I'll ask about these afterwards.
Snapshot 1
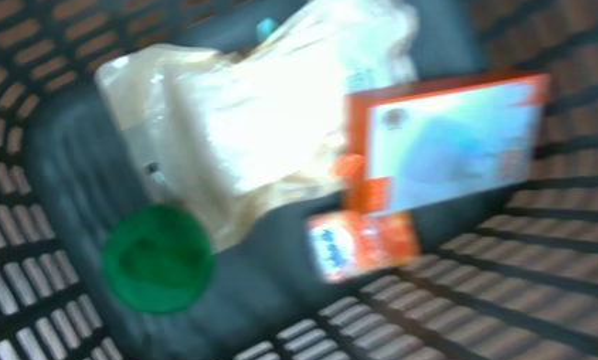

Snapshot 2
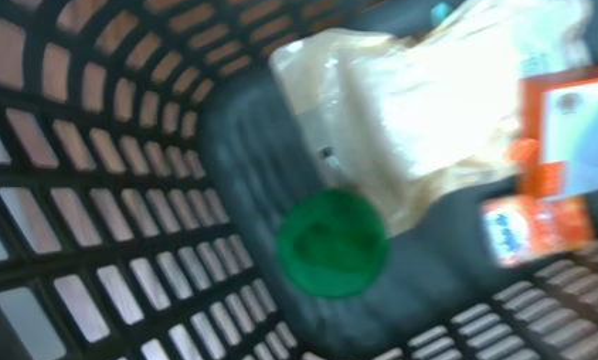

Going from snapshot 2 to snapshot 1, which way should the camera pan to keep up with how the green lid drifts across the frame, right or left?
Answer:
Left.
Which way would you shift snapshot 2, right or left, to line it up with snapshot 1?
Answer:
Left.
